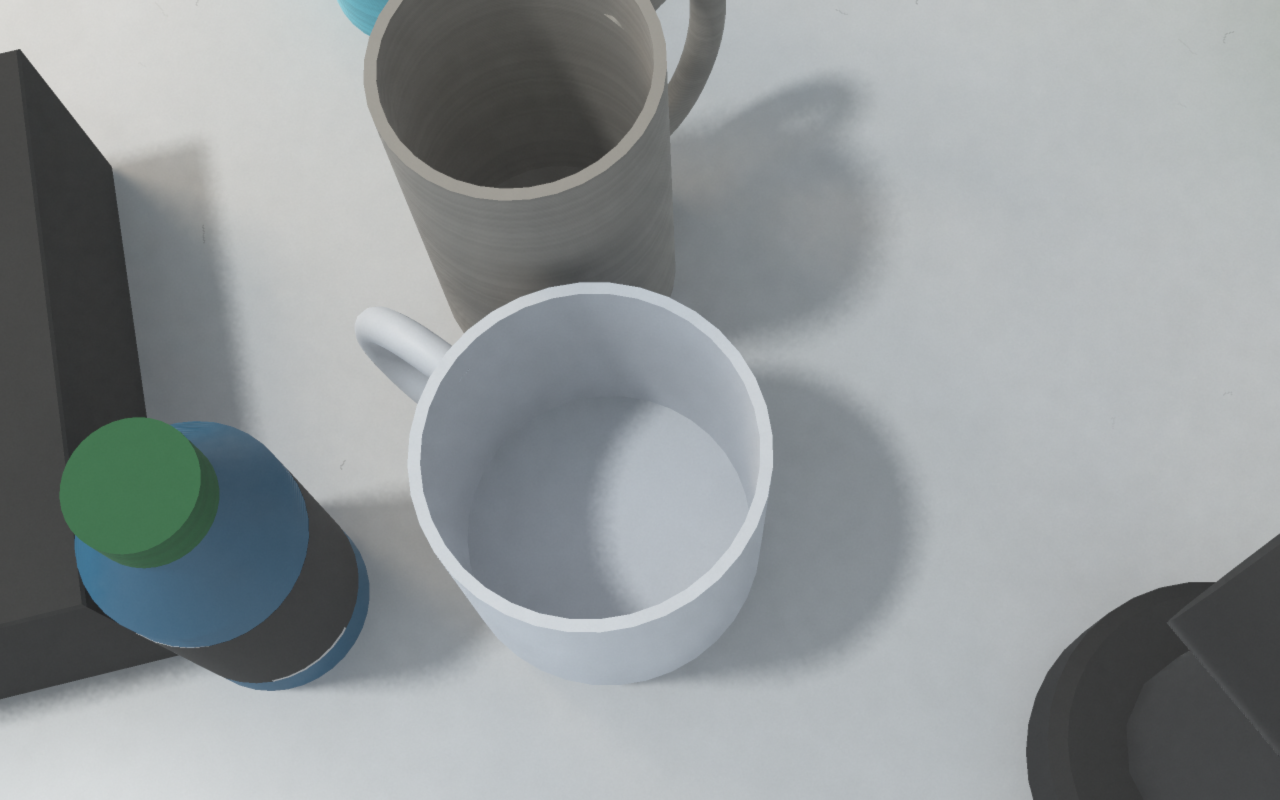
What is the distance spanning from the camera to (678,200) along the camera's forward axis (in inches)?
18.26

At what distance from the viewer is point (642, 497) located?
1.407 ft

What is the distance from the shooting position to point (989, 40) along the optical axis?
1.568 feet

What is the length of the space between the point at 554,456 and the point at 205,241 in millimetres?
132

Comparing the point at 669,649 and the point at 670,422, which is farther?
the point at 670,422

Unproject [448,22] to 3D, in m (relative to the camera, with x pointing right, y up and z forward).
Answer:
(-0.048, 0.095, 0.379)

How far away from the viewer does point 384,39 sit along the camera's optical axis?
1.164ft

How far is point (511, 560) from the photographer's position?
424mm

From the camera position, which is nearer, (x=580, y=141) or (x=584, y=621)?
(x=584, y=621)

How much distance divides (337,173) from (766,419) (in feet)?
0.612

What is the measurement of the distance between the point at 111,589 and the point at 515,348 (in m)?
0.114

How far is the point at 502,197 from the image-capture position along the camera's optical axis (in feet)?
1.109

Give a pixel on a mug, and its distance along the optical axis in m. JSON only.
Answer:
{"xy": [587, 473], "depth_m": 0.432}

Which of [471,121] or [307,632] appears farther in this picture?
[471,121]

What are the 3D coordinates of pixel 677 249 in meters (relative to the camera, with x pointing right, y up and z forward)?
(0.011, 0.046, 0.458)

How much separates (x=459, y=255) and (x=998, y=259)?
17.1 centimetres

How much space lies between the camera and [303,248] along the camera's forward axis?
1.521 ft

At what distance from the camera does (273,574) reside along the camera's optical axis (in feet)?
1.130
